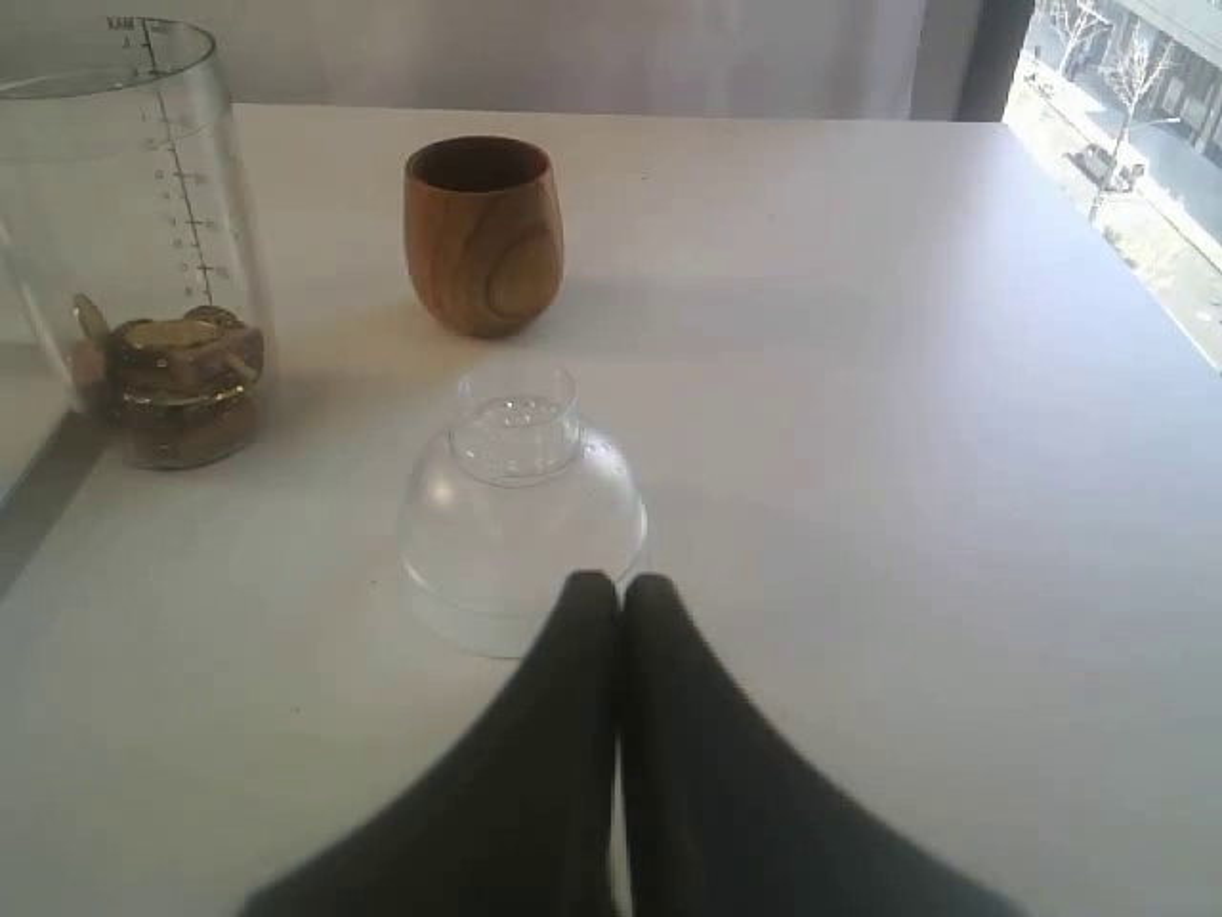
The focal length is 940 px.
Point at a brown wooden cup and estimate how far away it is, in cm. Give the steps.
Pixel: (484, 232)
Edge pixels: (483, 136), (483, 339)
Apparent span = 339 - 136 = 203 px
Physical span ~ 9.3 cm
Depth = focal length * physical span / apparent span = 940 * 9.3 / 203 = 43.1 cm
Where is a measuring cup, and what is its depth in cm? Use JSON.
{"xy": [144, 211], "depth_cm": 31.0}
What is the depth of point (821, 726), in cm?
28.1
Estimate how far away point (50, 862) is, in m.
0.245
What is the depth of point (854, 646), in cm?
30.5
